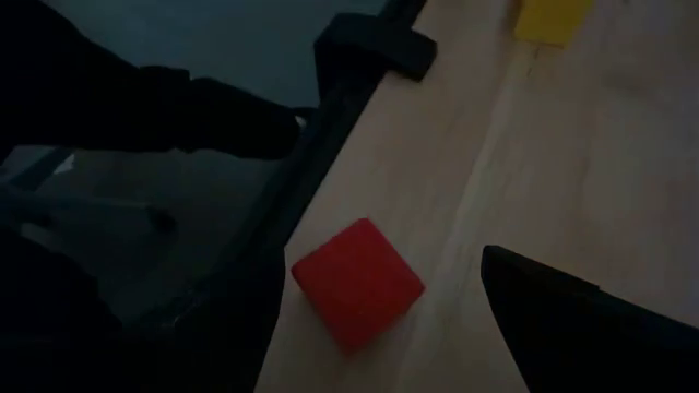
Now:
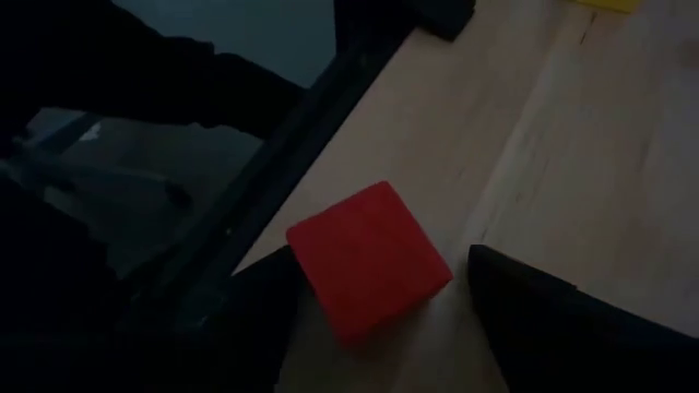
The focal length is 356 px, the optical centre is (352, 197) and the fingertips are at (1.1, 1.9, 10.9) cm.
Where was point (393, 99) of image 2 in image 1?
[375, 137]
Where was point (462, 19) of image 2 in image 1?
[426, 62]
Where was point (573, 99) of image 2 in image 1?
[525, 126]
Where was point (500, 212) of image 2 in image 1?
[471, 229]
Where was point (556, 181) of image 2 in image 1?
[514, 199]
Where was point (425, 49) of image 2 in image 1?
[398, 89]
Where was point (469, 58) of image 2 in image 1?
[435, 95]
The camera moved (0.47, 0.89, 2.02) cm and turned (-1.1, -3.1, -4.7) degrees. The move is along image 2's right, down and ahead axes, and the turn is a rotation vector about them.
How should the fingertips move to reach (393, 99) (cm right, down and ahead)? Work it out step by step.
In image 1: (375, 137)
Lens distortion: small
Without the rotation = (375, 137) rotated by (1.1, 3.1, 4.7) degrees = (400, 133)
Shift in y = 133 - 99 = 34 px
Pixels from centre = 133 - 197 = -64 px
Depth = (focal length × move down - pixels from centre × move ahead) / shift = (356 × 0.89 - (-64) × 2.02) / 34 = (316.84 - (-129.28)) / 34 = 446.12 / 34 = 13.1 cm
Right of the camera = (x - centre x) × depth / focal length = (393 - 352) × 13.1 / 356 = 1.5 cm
Down from the camera = (y - centre y) × depth / focal length = (99 - 197) × 13.1 / 356 = -3.6 cm
Offset = (right, down, depth) - fingertips = (1.5, -3.6, 13.1) - (1.1, 1.9, 10.9) = (0.4, -5.5, 2.2) cm
If I closed now, would that point be between the fingertips? no
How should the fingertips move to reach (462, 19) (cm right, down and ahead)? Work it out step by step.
In image 1: (426, 62)
Lens distortion: small
Without the rotation = (426, 62) rotated by (1.1, 3.1, 4.7) degrees = (458, 60)
Shift in y = 60 - 19 = 41 px
Pixels from centre = 60 - 197 = -137 px
Depth = (focal length × move down - pixels from centre × move ahead) / shift = (356 × 0.89 - (-137) × 2.02) / 41 = (316.84 - (-276.74)) / 41 = 593.58 / 41 = 14.5 cm
Right of the camera ≈ 4.5 cm
Down from the camera ≈ -7.4 cm
Offset = (right, down, depth) - fingertips = (4.5, -7.4, 14.5) - (1.1, 1.9, 10.9) = (3.4, -9.3, 3.6) cm
If I closed now, would that point be between the fingertips? no
